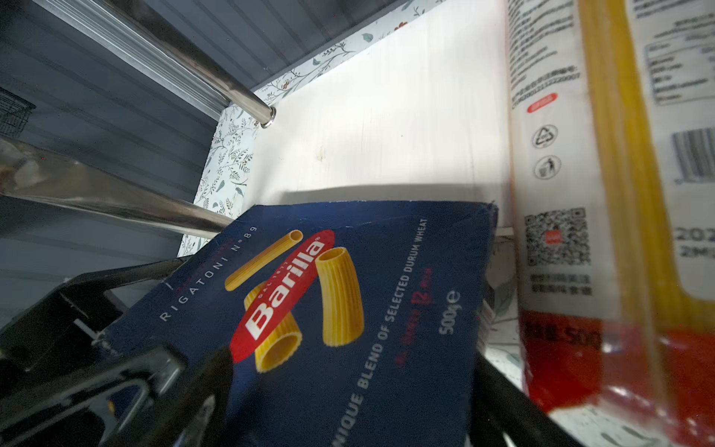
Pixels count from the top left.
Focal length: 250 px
The camera's distance to the surface at column 410, row 34 comes out to 23.3 centimetres.
The camera's distance to the surface at column 445, row 246 comes out to 11.9 centimetres.
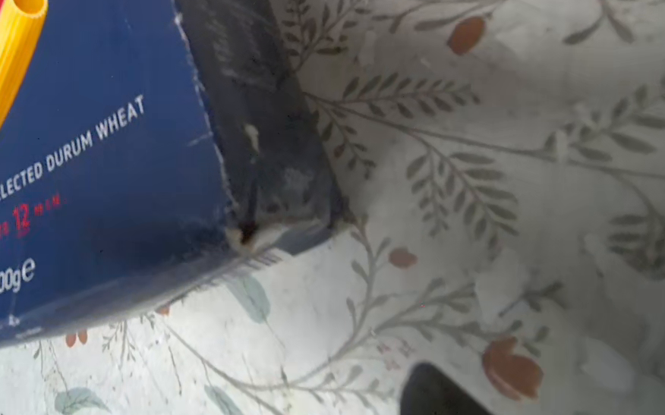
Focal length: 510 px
The camera's distance to the surface at column 164, row 149 comes out to 10.4 centimetres.
The camera's distance to the surface at column 228, row 35 comes out to 12.5 centimetres.
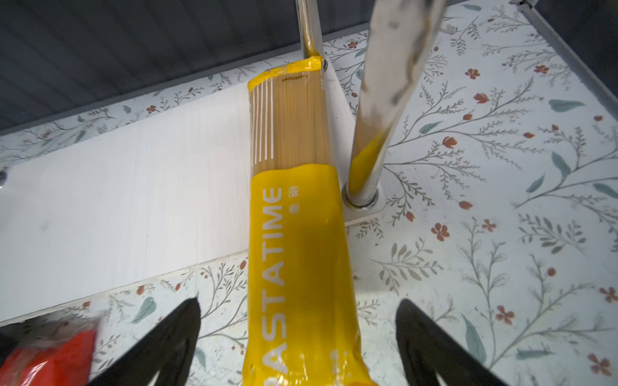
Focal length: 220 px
The camera's distance to the surface at column 452, row 103 comes out to 27.8 centimetres.
The camera's distance to the surface at column 309, row 72 comes out to 22.4 centimetres.
